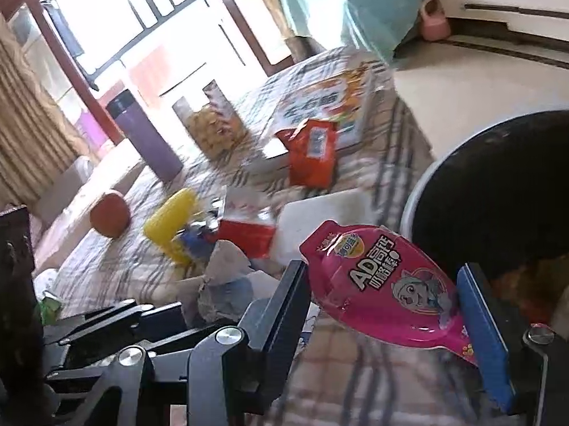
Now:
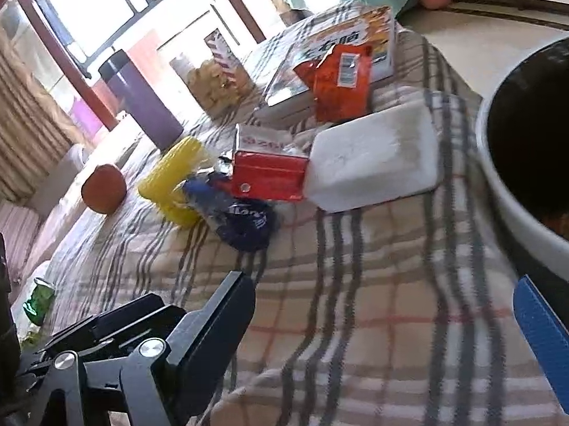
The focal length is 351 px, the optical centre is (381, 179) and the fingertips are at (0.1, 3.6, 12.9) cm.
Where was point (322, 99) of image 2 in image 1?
[295, 167]
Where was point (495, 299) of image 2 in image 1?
[395, 356]
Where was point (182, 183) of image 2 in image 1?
[179, 233]
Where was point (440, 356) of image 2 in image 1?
[353, 390]
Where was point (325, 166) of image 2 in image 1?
[287, 236]
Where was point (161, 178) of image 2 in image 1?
[162, 226]
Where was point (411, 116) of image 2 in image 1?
[354, 201]
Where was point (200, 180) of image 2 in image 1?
[193, 233]
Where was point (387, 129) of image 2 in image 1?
[335, 210]
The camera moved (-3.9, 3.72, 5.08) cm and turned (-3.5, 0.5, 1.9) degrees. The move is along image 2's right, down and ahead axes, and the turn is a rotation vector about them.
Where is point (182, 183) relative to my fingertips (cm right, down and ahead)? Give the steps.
Match in image 1: (179, 233)
Lens distortion: too large to triangulate
Estimated depth ≈ 25.7 cm
Right of the camera ≈ -16.4 cm
Down from the camera ≈ 0.3 cm
From the fingertips = (right, down, depth) − fingertips = (-16.4, 0.3, 25.7) − (0.1, 3.6, 12.9) = (-16.5, -3.3, 12.8) cm
Between the fingers? no
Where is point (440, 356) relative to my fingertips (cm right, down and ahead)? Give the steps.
Match in image 1: (353, 390)
Lens distortion: too large to triangulate
Estimated depth ≈ 13.5 cm
Right of the camera ≈ 2.6 cm
Down from the camera ≈ 7.6 cm
From the fingertips = (right, down, depth) − fingertips = (2.6, 7.6, 13.5) − (0.1, 3.6, 12.9) = (2.5, 4.0, 0.6) cm
Between the fingers? no
